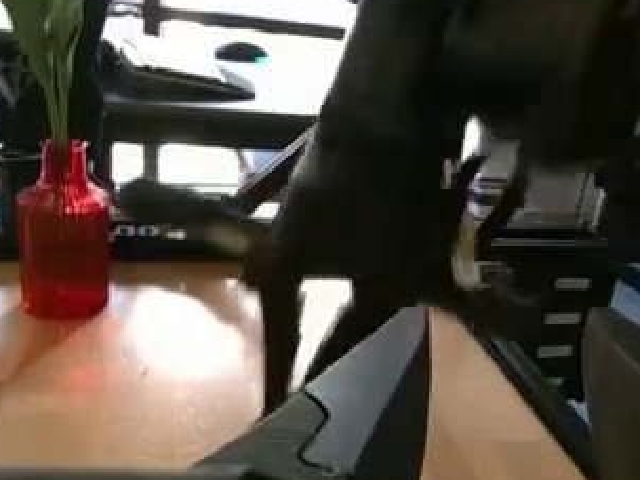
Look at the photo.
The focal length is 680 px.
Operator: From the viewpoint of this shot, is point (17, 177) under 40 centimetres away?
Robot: nope
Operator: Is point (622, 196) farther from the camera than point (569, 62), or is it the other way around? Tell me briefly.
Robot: Point (622, 196) lies farther out.
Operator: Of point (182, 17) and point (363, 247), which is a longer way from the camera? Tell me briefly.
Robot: Point (182, 17) is deeper.
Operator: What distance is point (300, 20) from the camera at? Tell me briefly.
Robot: The depth is 330.4 centimetres.
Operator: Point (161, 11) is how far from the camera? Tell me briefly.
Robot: Depth: 317.6 centimetres.
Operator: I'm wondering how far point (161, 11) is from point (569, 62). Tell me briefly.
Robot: Somewhere around 319.6 centimetres.
